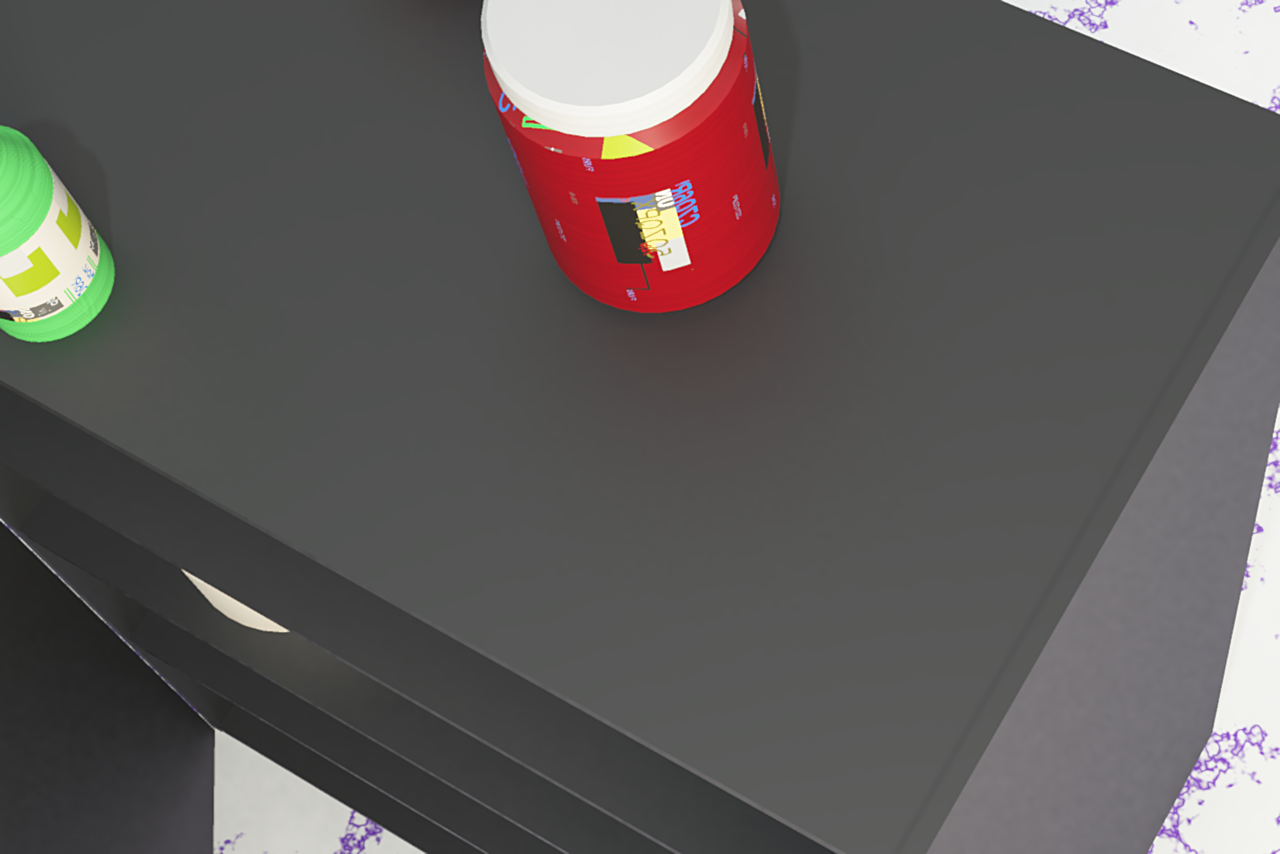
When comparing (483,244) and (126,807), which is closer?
(483,244)

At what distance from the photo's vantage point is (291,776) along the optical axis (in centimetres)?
141.0

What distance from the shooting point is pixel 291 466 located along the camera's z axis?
2.574 feet

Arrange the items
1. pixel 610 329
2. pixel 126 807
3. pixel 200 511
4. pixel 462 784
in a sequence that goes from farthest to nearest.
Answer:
pixel 126 807, pixel 462 784, pixel 200 511, pixel 610 329

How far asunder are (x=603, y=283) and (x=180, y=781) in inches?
26.70

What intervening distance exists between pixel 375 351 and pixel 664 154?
0.490 feet

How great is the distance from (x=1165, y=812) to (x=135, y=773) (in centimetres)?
55.8

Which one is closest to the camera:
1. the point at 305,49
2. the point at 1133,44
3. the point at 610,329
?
the point at 610,329

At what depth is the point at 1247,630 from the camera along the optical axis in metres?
1.359

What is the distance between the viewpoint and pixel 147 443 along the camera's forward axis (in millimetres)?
797

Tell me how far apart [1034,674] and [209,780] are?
2.582ft

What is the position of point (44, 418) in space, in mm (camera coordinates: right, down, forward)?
(-247, -4, 988)

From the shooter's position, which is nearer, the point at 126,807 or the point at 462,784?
the point at 462,784

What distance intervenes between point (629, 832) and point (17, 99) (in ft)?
1.333

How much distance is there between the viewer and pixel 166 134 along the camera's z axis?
849mm

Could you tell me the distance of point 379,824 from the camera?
1.382 m

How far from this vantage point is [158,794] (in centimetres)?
131.1

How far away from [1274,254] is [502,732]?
0.334 meters

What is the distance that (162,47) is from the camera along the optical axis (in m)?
0.865

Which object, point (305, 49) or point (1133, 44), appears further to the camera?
point (1133, 44)

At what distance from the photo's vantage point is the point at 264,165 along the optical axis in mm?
836

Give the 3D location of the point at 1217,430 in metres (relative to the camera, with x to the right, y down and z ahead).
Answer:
(0.202, 0.001, 0.834)

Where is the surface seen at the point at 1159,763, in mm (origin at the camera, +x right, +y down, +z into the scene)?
(252, 164, 1159)
